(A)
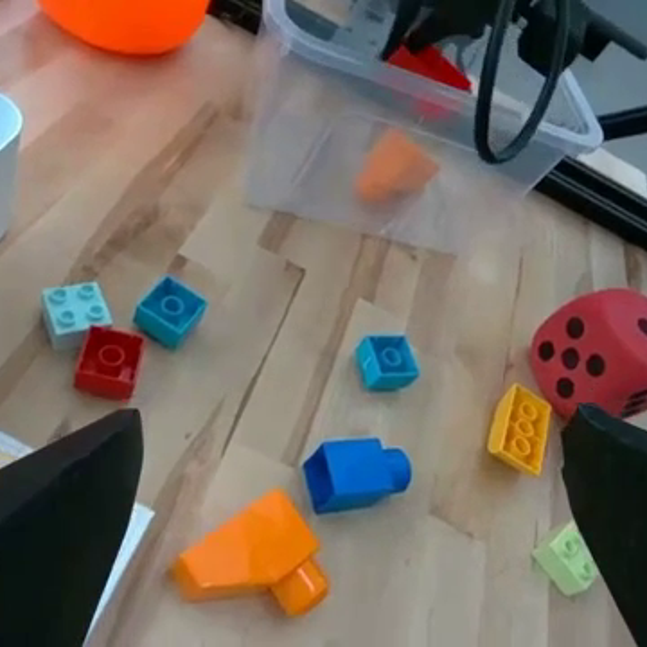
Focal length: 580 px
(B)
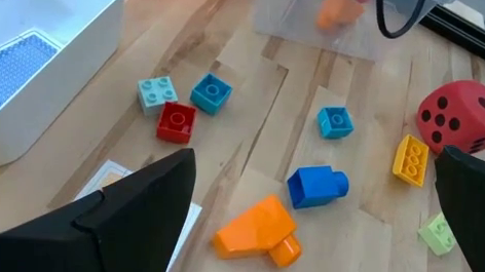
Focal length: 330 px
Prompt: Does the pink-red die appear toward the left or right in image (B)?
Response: Right

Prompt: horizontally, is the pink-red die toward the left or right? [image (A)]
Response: Right

